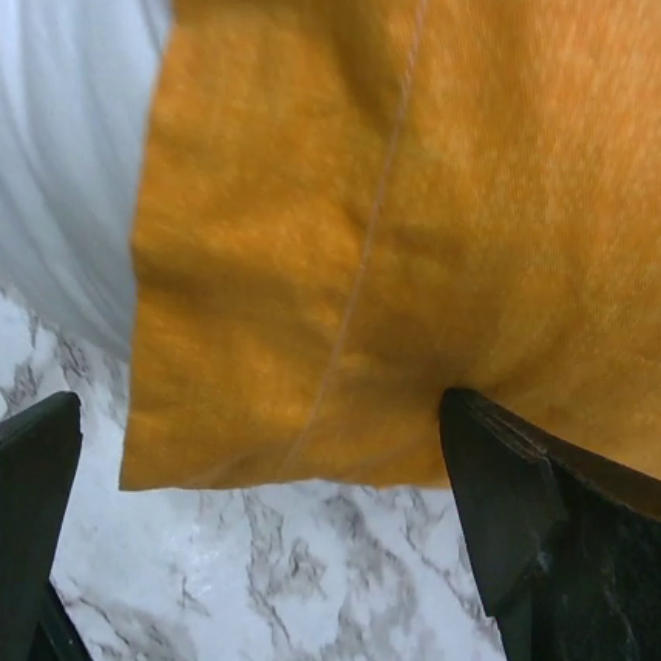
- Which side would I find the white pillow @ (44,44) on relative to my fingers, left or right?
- Left
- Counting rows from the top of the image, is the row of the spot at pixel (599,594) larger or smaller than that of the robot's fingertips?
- Larger
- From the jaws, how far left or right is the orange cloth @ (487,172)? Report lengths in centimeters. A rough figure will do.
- Right 4 cm
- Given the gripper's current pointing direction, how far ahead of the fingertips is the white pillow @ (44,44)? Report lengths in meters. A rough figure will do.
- ~0.05 m
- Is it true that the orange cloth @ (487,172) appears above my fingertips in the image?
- Yes
